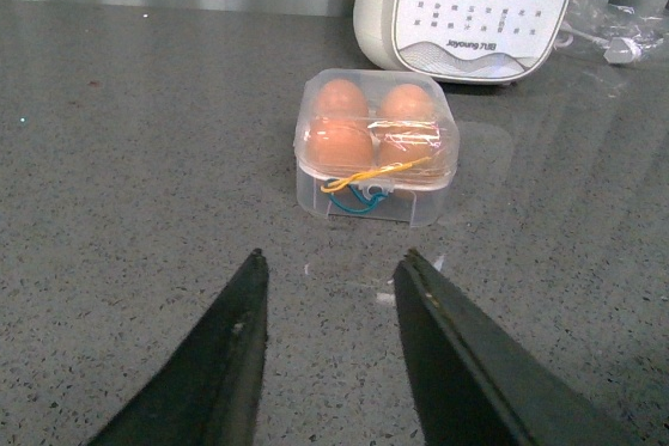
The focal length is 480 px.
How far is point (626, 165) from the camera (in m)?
0.38
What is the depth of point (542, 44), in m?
0.44
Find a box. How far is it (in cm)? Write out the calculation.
Position in the image: (377, 134)
Endpoints: (296, 136), (458, 154)
Apparent size = sqrt((458 - 296)**2 + (154 - 136)**2) = 163 px
True size ~ 9.9 cm
Depth = focal length * true size / apparent size = 480 * 9.9 / 163 = 29.2 cm
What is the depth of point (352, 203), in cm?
29.9
